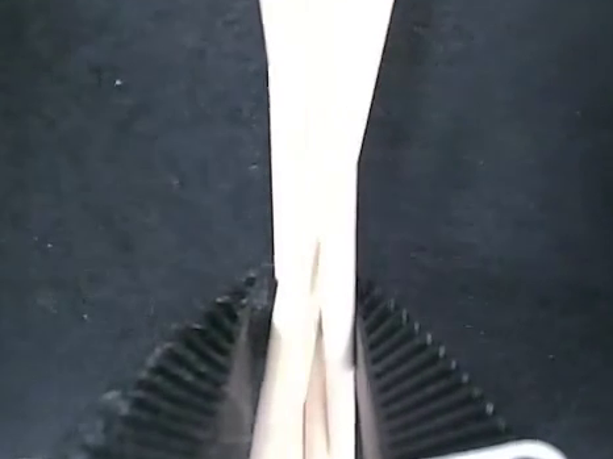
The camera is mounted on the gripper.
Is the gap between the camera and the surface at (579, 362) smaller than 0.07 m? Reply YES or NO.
NO

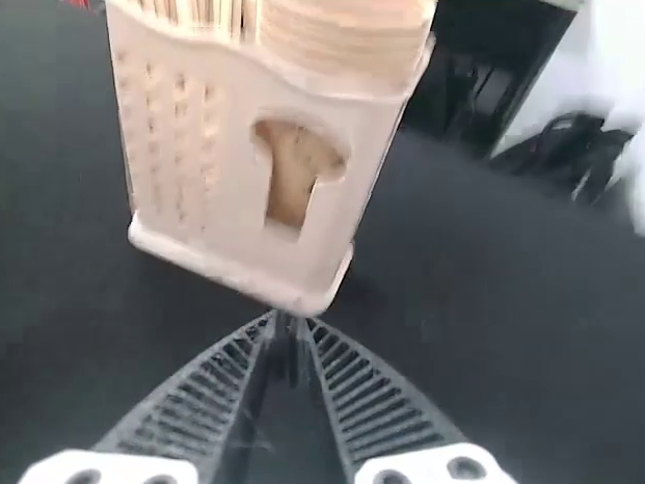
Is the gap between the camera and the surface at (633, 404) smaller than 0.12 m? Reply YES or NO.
NO

